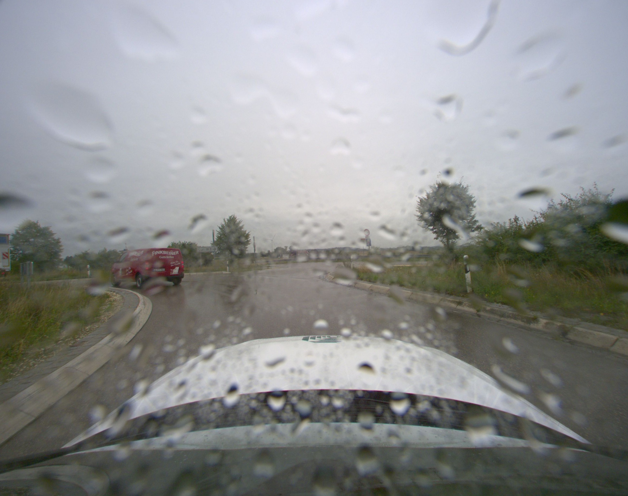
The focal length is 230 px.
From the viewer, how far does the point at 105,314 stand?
5.60 metres

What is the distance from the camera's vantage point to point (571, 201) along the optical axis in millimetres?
10623

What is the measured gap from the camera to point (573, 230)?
27.9ft

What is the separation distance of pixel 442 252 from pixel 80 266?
40591 mm

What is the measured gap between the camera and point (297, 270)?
67.1 ft

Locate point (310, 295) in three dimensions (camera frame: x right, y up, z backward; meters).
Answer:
(-0.26, -1.62, -7.96)

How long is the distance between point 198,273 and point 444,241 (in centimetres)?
1962

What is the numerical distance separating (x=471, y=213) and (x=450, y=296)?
11430 mm

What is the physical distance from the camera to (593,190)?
10414 mm

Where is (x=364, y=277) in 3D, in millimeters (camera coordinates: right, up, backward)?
(2113, -1416, -10843)

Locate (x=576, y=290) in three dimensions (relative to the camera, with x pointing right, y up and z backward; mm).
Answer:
(5975, -1002, -5438)

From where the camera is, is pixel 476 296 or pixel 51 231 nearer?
pixel 476 296

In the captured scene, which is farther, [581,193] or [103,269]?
[103,269]

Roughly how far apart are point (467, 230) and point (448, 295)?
1011 cm

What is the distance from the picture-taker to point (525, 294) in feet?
18.0

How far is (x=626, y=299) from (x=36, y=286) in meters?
18.1

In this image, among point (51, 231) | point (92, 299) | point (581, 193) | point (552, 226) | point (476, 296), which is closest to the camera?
point (476, 296)

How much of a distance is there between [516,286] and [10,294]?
48.1 ft

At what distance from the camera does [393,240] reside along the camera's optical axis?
19317 mm

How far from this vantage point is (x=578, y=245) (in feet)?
26.9

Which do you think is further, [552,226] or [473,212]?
[473,212]

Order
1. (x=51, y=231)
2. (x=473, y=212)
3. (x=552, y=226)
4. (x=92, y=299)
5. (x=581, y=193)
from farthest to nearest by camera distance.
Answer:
(x=51, y=231) > (x=473, y=212) > (x=581, y=193) > (x=552, y=226) > (x=92, y=299)

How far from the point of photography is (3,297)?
258 inches
